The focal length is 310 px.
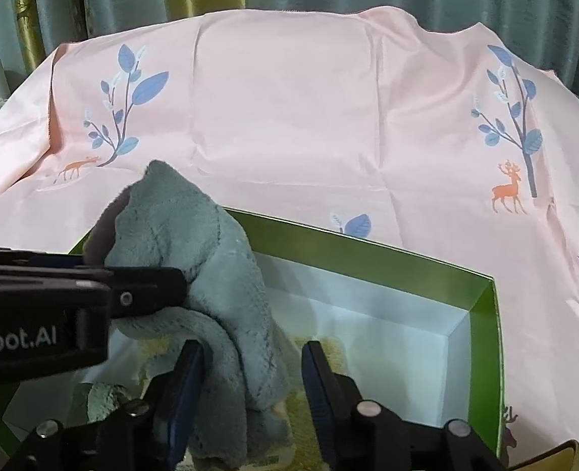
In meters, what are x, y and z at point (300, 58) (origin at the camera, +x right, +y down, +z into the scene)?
(0.020, -0.234, 0.363)

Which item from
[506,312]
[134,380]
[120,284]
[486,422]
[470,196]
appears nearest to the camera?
[120,284]

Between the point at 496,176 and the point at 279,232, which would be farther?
the point at 496,176

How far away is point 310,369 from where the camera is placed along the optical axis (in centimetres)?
9.9

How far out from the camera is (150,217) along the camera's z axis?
0.115 meters

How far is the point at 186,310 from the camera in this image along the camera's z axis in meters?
0.110

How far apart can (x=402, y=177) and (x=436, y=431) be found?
1.102 feet

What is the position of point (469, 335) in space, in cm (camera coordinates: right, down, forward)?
(12.0, 6.1, 17.1)

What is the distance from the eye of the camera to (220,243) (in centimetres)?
12.0

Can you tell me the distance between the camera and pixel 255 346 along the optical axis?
0.369 feet

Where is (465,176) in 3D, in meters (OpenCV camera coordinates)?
(0.228, -0.081, 0.349)

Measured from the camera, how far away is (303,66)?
0.365 metres

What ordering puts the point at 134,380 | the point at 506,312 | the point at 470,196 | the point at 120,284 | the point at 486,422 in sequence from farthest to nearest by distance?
the point at 470,196 > the point at 506,312 > the point at 134,380 > the point at 486,422 > the point at 120,284

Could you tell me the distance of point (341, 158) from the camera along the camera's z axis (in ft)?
1.250

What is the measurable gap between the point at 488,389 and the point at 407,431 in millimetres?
100

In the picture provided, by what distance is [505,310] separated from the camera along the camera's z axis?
0.744 ft

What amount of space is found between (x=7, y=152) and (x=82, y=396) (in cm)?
50.1

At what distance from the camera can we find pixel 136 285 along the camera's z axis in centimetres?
9.3

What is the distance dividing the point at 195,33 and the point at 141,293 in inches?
16.48

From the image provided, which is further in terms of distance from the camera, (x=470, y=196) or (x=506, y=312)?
(x=470, y=196)

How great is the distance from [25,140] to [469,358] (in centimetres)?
64.7

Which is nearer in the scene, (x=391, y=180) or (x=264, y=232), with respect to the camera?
(x=264, y=232)

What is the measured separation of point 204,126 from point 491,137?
0.389 metres
